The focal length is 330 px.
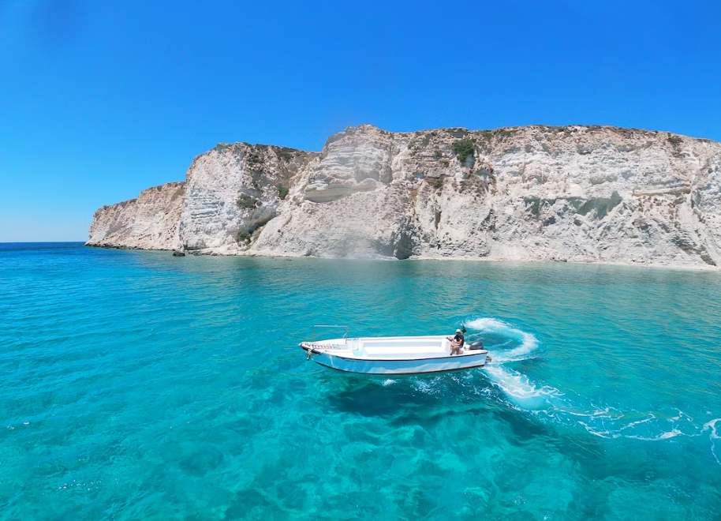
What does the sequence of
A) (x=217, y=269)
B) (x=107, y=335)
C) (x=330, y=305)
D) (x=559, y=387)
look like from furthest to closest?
(x=217, y=269) → (x=330, y=305) → (x=107, y=335) → (x=559, y=387)

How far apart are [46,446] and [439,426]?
362 inches

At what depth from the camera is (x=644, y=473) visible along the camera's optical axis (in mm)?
7094

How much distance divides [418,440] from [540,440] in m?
2.97

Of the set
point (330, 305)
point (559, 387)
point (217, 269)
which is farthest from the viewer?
point (217, 269)

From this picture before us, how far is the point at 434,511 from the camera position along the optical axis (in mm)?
6191

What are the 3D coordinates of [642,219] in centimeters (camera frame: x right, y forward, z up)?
(3853, 4569, 555)

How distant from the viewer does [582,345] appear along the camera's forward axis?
14.4m

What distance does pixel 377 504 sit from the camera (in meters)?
6.31

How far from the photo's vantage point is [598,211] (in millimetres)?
48500

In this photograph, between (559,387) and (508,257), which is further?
(508,257)

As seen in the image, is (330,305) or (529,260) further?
(529,260)

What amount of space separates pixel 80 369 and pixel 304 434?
8684 mm

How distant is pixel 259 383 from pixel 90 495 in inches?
190

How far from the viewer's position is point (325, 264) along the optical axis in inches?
1661

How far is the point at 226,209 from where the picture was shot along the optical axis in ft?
192

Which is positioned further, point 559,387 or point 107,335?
point 107,335

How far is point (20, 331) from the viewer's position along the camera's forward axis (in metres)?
15.3

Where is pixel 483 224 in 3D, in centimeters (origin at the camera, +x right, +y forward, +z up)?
(1888, 5116, 549)

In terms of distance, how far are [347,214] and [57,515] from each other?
47.1 metres

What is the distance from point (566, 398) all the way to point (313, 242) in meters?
44.1

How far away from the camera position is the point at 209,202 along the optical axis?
2361 inches

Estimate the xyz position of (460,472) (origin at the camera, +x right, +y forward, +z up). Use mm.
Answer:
(2121, 7109, -4502)
